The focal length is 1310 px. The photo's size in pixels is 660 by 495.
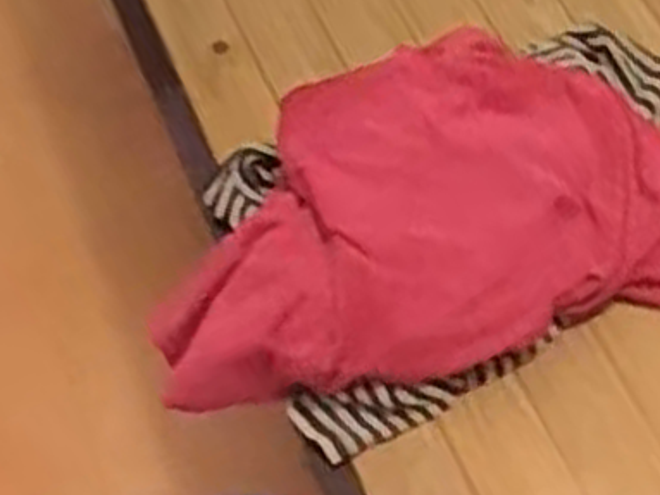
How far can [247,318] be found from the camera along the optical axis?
0.693m

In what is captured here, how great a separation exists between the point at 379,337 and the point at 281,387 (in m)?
0.063

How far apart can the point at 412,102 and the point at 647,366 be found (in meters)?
0.197

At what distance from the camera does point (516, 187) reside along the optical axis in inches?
27.77

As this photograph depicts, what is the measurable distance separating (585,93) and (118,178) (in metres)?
0.709

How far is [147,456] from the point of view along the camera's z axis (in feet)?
4.960

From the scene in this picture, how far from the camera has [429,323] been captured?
2.184 ft

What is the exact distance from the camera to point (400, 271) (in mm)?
670

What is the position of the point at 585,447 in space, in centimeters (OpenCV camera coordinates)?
(12.9, 10.1, 65.1)

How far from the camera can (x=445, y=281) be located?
670mm

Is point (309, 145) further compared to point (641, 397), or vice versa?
point (309, 145)

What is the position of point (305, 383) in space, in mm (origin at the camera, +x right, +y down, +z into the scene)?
(-12, 71, 689)

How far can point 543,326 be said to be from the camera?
684mm

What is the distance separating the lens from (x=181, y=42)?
1.117 m

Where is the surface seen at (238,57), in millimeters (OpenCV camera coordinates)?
(-60, -129, 935)

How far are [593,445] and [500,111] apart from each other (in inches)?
8.04

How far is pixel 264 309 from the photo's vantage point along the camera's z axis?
2.242 ft

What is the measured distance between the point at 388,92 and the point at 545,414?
0.208 metres

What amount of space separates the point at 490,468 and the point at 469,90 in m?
0.222
